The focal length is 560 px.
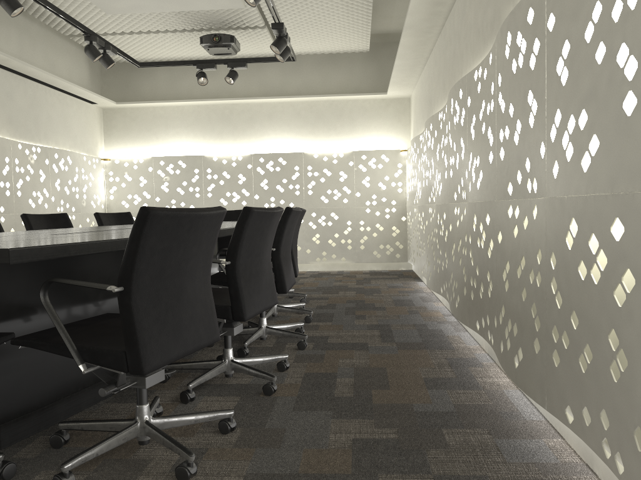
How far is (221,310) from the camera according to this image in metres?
2.17

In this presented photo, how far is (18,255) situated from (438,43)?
3595 millimetres

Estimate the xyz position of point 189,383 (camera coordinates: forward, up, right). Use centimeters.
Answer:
(214, -55, -50)

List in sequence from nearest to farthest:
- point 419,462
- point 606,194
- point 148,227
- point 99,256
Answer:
point 606,194 → point 148,227 → point 419,462 → point 99,256

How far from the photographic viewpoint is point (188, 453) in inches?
59.7

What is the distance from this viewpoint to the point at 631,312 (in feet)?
3.78

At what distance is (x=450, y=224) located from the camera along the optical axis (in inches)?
135

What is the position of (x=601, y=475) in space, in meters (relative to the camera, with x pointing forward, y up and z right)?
(1.48, -0.63, 0.75)

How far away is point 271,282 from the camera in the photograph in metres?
2.49

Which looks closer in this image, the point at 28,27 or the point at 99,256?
the point at 99,256

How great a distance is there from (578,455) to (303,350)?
1547 millimetres

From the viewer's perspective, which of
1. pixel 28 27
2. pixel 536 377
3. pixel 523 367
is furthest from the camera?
pixel 28 27

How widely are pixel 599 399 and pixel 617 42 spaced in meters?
0.83

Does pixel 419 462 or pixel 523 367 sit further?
pixel 523 367

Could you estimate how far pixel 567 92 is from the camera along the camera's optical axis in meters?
1.47

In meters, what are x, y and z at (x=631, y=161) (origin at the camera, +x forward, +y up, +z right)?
(1.13, 0.16, 0.63)

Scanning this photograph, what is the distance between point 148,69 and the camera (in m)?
6.67

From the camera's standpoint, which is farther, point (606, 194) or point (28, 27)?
point (28, 27)

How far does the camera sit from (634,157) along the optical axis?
112 centimetres

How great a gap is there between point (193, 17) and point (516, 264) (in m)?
4.08

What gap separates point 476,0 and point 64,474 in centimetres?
278

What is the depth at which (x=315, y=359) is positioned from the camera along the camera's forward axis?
274 centimetres

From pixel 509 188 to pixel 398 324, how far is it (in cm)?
142
